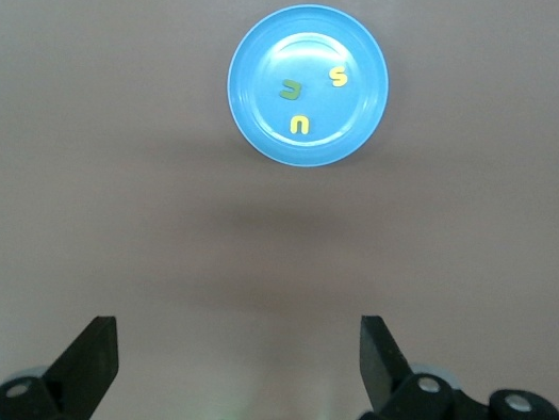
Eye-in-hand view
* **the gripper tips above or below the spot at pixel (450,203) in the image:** Below.
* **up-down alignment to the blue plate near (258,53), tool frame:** Up: 6.9 in.
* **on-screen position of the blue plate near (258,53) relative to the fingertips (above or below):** Above.
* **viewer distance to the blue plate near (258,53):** 20.5 in.
